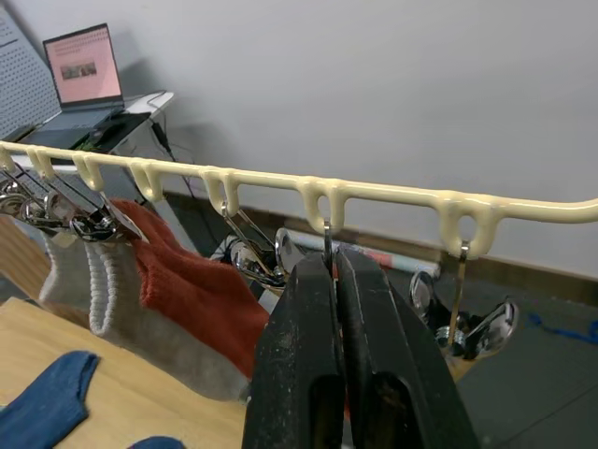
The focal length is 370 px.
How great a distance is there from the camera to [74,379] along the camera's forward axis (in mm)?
376

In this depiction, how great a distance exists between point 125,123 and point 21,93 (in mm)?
708

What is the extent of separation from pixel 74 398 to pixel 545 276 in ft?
3.386

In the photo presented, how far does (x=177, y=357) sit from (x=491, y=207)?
20.3cm

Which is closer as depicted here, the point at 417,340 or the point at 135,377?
the point at 417,340

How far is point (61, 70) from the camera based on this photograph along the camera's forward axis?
1.219 meters

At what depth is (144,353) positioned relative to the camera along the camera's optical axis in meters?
0.213

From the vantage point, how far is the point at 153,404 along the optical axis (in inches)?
13.23

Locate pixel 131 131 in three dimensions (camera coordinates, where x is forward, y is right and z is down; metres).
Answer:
(0.950, -0.442, -0.236)

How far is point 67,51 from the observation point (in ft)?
3.887

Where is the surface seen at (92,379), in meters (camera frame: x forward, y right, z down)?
(0.378, -0.217, 0.166)

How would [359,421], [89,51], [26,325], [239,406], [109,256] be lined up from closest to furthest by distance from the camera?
1. [359,421]
2. [109,256]
3. [239,406]
4. [26,325]
5. [89,51]

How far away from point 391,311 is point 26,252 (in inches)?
19.98

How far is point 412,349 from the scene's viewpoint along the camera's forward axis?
0.063m

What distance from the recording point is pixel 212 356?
0.235 m

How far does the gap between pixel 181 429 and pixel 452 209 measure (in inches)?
12.56

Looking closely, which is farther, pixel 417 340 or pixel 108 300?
pixel 108 300

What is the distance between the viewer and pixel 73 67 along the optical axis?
1185mm

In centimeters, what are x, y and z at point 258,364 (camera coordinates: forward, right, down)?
(6.3, -0.7, 2.5)

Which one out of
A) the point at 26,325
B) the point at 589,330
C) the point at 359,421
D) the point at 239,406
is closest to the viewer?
the point at 359,421

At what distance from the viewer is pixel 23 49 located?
52.74 inches

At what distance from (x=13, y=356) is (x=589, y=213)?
1.855ft

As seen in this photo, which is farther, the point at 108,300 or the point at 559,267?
the point at 559,267
